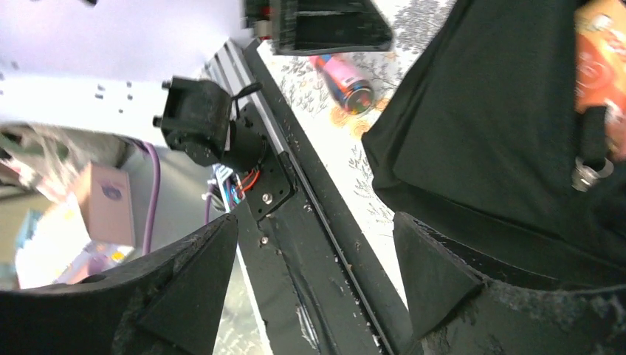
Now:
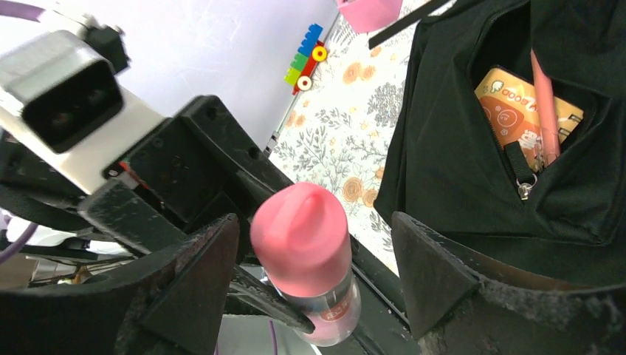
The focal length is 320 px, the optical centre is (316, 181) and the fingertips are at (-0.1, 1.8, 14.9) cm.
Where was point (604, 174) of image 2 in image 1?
out of view
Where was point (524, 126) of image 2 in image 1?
[609, 92]
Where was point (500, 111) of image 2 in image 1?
[585, 60]
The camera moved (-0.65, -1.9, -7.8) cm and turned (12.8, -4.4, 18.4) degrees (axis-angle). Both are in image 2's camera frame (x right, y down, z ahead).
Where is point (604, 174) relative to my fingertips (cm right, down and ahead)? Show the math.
Match in image 1: out of view, so can't triangulate
Depth ≈ 21.7 cm
Right of the camera ≈ 19.9 cm
Down from the camera ≈ -0.4 cm
From the fingertips = (right, down, depth) - fingertips = (19.9, -0.4, 21.7) - (-0.1, 1.8, 14.9) = (20.0, -2.2, 6.8) cm
Between the fingers? no
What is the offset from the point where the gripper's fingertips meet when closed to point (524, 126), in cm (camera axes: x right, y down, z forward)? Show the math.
Match in image 1: (609, 92)
Lens distortion: small
Without the rotation = (609, 92) rotated by (-12.8, 4.4, -18.4) degrees = (601, 70)
Disparity in x = 601 - 524 = 77 px
Pixels from centre = 601 - 316 = 285 px
Depth = (focal length · move right - pixels from centre · move ahead) / disparity = (320 · (-0.65) - 285 · (-7.8)) / 77 = (-208 - (-2223)) / 77 = 2015 / 77 = 26.2 cm
Right of the camera ≈ 17.3 cm
Down from the camera ≈ -4.5 cm
From the fingertips = (right, down, depth) - fingertips = (17.3, -4.5, 26.2) - (-0.1, 1.8, 14.9) = (17.4, -6.3, 11.3) cm
Between the fingers? no
